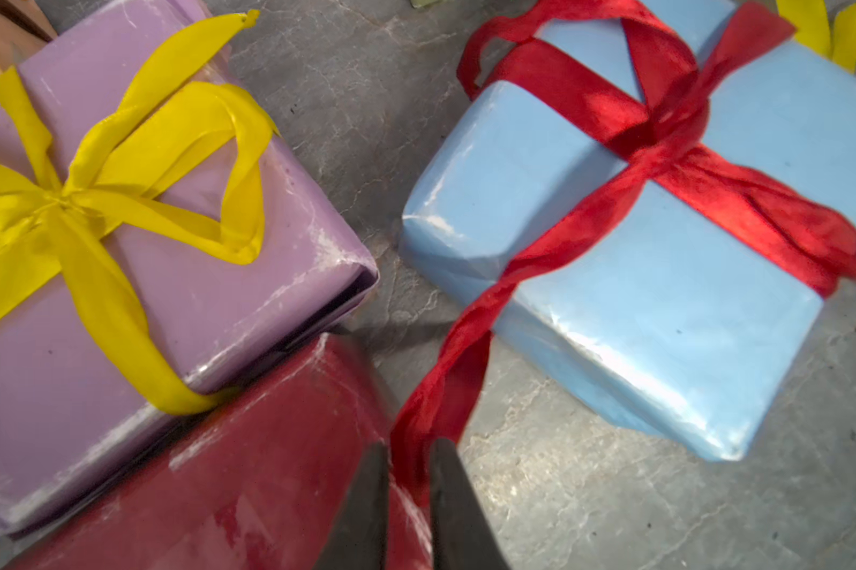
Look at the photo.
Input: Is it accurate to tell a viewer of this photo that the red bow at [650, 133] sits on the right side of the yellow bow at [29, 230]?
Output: yes
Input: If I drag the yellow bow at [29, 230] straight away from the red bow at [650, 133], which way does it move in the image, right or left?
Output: left
